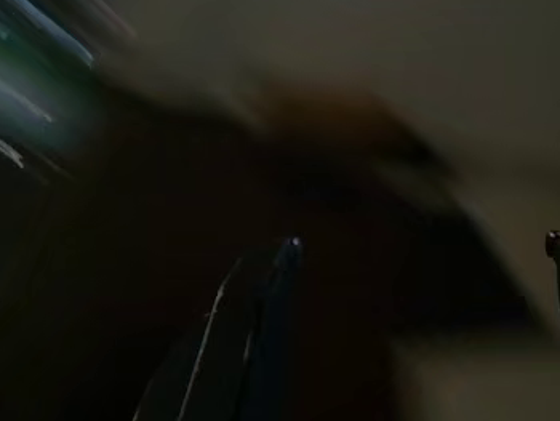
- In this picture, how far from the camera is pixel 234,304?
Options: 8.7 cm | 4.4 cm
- 8.7 cm
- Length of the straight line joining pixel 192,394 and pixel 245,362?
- 0.7 cm
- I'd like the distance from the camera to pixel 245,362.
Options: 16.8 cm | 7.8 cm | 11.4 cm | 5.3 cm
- 7.8 cm
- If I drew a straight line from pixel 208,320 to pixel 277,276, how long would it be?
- 1.3 cm
